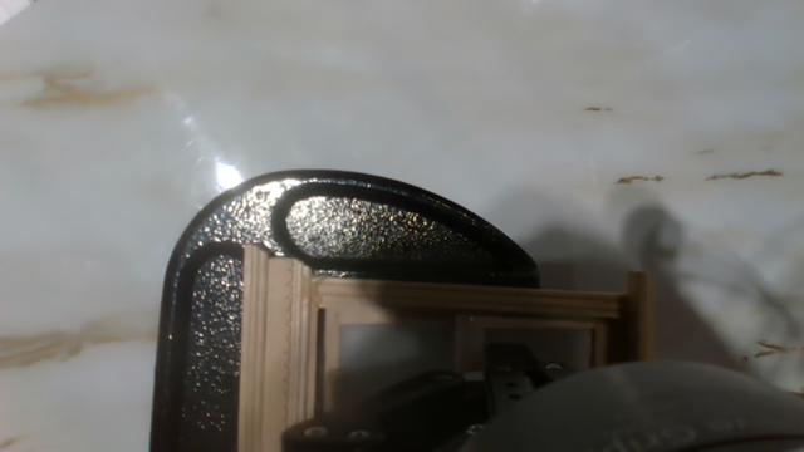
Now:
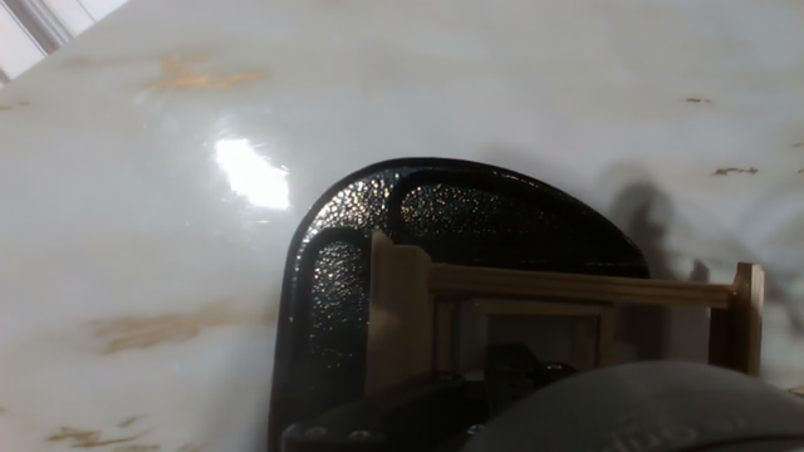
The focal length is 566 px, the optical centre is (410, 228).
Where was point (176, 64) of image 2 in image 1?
[57, 80]
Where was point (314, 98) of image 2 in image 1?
[200, 112]
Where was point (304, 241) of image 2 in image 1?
[184, 256]
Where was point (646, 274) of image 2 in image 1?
[536, 284]
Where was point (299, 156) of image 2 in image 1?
[185, 170]
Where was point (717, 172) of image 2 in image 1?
[620, 181]
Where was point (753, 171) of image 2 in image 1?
[658, 179]
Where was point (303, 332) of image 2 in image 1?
[184, 349]
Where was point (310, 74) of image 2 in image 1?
[196, 88]
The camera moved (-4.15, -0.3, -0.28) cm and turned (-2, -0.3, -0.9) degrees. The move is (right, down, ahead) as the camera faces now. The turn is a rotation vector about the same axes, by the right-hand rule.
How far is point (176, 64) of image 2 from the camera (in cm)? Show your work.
Match in image 1: (57, 80)
Lens distortion: small
With the camera's turn undone = (57, 80) rotated by (2, 0.3, 0.9) degrees = (60, 54)
Disparity in x = 60 − 176 = -116 px
Pixels from centre = 60 − 410 = -350 px
Depth = (focal length × move right − pixels from centre × move ahead) / disparity = (566 × (-4.15) − (-350) × (-0.28)) / (-116) = (-2348.9 − 98) / (-116) = -2446.9 / (-116) = 21.1 cm
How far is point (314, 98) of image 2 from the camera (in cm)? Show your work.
Match in image 1: (200, 112)
Lens distortion: small
With the camera's turn undone = (200, 112) rotated by (2, 0.3, 0.9) degrees = (204, 88)
Disparity in x = 204 − 314 = -110 px
Pixels from centre = 204 − 410 = -206 px
Depth = (focal length × move right − pixels from centre × move ahead) / disparity = (566 × (-4.15) − (-206) × (-0.28)) / (-110) = (-2348.9 − 57.68) / (-110) = -2406.58 / (-110) = 21.9 cm
